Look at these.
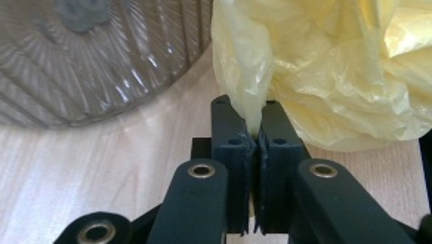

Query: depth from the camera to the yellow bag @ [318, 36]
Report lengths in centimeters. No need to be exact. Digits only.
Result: 10
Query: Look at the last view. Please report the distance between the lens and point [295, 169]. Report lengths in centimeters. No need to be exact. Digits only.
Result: 8
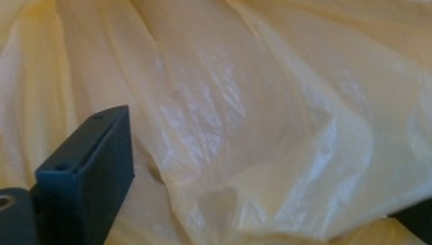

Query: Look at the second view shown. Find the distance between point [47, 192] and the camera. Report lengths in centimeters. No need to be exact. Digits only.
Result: 7
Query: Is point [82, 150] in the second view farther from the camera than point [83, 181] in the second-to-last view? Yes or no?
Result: no
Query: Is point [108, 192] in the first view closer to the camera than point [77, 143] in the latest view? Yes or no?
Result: no
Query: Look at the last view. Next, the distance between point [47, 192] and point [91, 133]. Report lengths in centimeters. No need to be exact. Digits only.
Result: 2
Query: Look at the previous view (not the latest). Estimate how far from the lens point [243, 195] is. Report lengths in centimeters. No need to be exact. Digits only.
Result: 8
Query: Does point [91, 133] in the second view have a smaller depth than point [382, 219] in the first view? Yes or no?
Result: no
